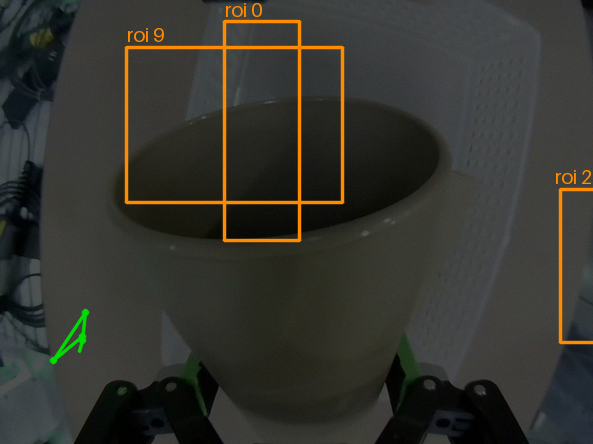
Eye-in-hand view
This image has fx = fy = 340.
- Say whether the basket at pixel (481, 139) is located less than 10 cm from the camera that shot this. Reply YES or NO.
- NO
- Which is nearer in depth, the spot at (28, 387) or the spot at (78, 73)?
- the spot at (78, 73)
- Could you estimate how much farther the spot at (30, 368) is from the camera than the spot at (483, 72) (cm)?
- 18.6 cm
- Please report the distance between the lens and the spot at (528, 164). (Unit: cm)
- 27.1 cm
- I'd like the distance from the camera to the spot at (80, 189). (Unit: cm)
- 26.1 cm
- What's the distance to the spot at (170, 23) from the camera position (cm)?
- 24.6 cm
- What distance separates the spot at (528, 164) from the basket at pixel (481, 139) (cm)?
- 9.1 cm
